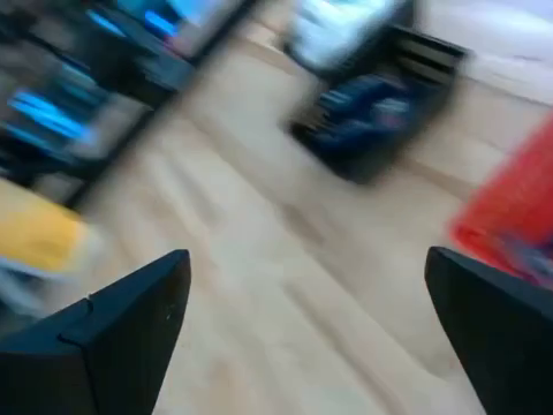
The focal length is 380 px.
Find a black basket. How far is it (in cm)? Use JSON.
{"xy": [407, 55], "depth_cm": 38.4}
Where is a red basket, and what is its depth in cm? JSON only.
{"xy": [535, 201], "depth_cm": 28.0}
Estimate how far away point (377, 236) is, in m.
0.340
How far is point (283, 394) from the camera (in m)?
0.319
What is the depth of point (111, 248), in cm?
54.6
